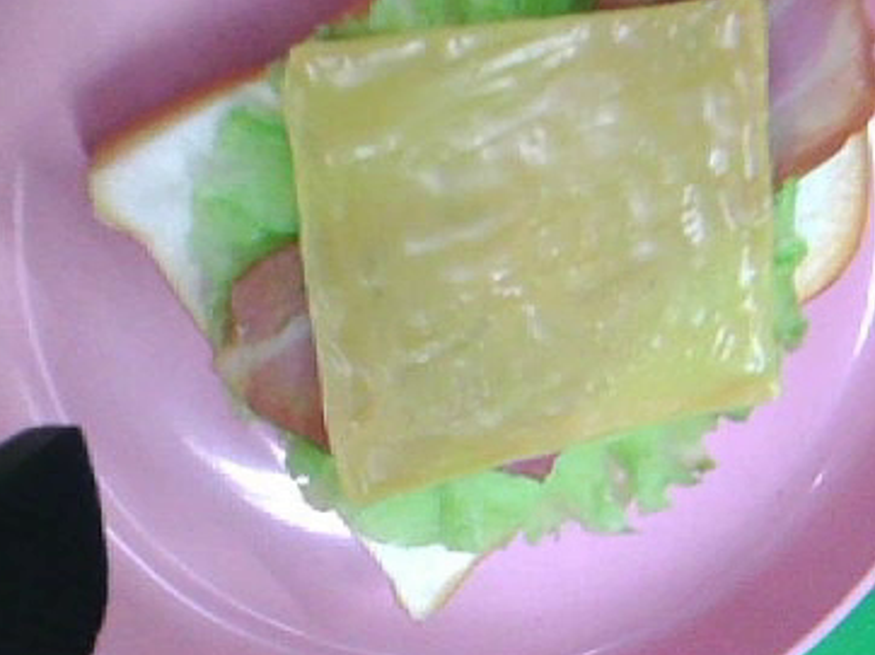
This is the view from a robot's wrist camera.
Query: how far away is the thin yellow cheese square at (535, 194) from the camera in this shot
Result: Approximately 21.5 cm.
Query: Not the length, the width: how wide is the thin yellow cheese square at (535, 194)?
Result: Best guess: 8.7 cm.
